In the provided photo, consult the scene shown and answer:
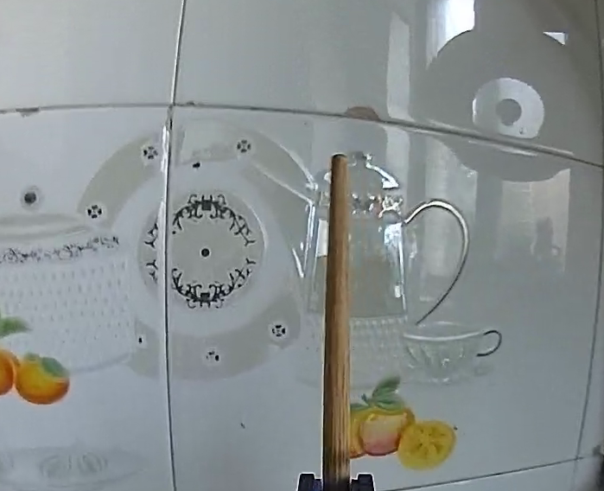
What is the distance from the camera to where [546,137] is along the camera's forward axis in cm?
37.4

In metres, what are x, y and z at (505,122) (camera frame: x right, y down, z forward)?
(0.145, -0.095, 0.364)

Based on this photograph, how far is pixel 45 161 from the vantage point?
0.29m

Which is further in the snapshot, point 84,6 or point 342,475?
point 84,6

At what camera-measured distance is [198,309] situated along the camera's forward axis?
1.019 feet

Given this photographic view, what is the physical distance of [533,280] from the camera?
0.37 metres

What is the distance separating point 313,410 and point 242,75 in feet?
0.71

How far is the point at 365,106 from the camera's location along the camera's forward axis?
336 mm

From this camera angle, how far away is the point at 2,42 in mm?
276

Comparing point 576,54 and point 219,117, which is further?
point 576,54

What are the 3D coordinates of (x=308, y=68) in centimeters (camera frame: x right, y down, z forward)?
(0.3, -11.3, 32.6)

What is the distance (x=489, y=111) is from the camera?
0.36m

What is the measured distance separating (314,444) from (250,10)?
0.929 feet

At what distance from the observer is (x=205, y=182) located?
0.31m

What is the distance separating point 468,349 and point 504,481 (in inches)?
4.72

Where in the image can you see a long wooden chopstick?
(335, 316)

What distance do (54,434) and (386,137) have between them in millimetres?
280

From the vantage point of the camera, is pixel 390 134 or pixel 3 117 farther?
pixel 390 134
